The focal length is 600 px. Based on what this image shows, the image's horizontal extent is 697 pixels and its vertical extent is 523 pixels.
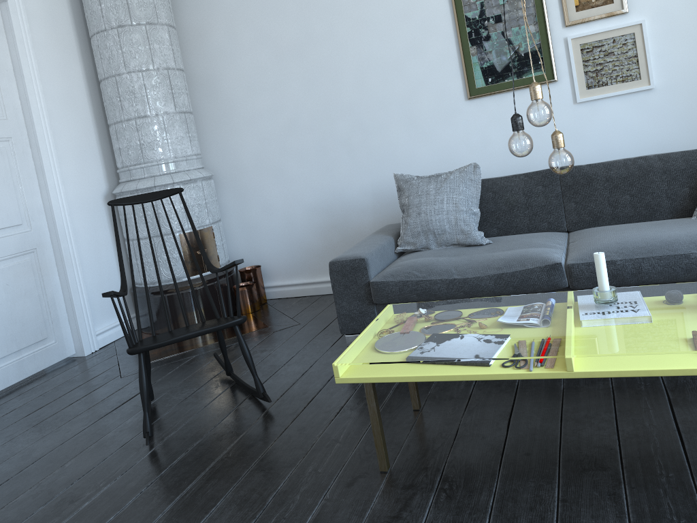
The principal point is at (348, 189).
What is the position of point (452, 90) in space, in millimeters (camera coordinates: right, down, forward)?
(690, -658, 3957)

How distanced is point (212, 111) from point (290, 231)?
1110 mm

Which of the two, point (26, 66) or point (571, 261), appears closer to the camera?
point (571, 261)

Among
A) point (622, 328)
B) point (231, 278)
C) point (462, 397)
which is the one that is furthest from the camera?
point (622, 328)

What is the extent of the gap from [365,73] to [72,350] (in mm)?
2709

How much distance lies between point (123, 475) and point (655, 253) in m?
2.34

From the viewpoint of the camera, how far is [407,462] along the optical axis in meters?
1.98

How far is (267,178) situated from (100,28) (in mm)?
1555

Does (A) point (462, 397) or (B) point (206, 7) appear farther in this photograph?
(B) point (206, 7)

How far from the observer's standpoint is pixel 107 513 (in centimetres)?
200

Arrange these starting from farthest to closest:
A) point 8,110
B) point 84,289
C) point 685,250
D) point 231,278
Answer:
1. point 231,278
2. point 84,289
3. point 8,110
4. point 685,250

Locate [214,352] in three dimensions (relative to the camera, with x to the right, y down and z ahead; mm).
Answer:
(-797, 963, 3555)

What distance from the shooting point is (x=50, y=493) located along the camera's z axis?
2.21 m

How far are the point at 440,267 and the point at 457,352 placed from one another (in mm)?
7974

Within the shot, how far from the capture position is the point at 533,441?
196 centimetres

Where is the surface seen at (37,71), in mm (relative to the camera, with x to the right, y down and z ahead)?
(-2044, -775, 3934)

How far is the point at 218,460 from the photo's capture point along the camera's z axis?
2221 mm

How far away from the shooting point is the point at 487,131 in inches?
154

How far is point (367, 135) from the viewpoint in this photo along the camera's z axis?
13.8ft

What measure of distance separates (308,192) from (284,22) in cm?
124

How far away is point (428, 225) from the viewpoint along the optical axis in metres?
3.38

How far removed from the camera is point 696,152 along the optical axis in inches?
126

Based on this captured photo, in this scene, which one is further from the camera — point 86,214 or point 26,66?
point 86,214
